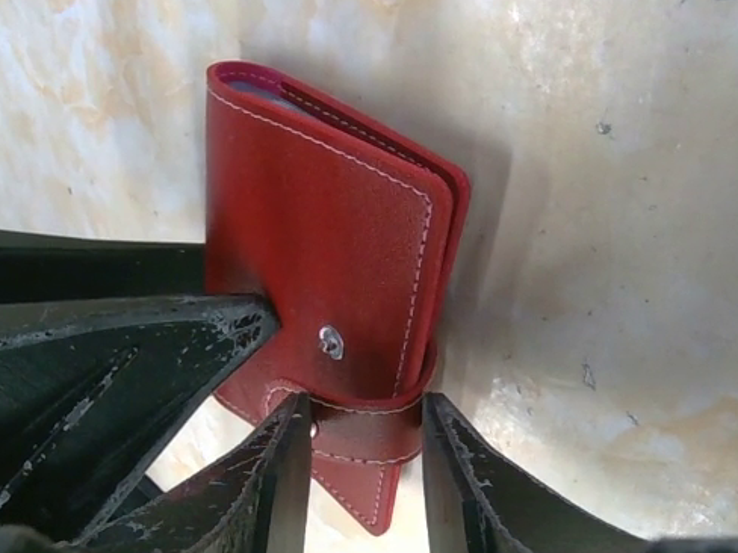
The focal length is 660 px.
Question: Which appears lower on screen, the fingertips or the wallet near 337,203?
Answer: In the image, the fingertips appear lower than the wallet near 337,203.

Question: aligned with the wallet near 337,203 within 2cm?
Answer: no

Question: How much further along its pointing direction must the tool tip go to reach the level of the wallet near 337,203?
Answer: Roughly 24mm ahead of the tips.

